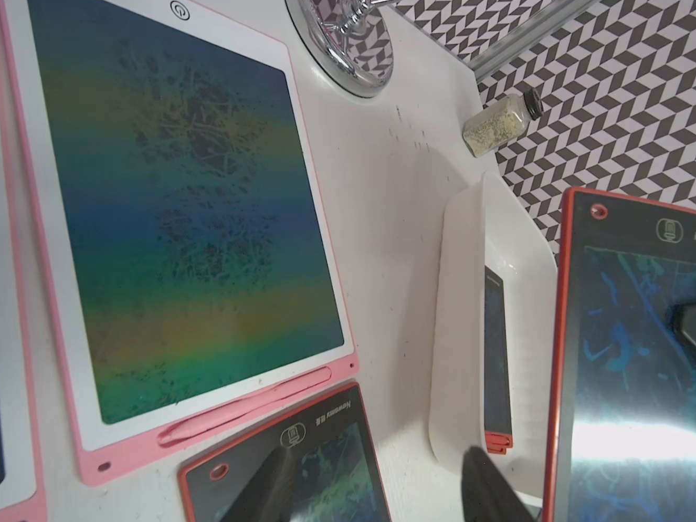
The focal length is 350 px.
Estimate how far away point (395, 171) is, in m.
0.430
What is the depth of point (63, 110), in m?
0.191
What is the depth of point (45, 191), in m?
0.179
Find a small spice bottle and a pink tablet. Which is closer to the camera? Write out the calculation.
Small spice bottle: pixel (497, 125), depth ≈ 57.2 cm
Pink tablet: pixel (192, 273), depth ≈ 22.4 cm
Compare the depths: 22.4 < 57.2
Answer: pink tablet
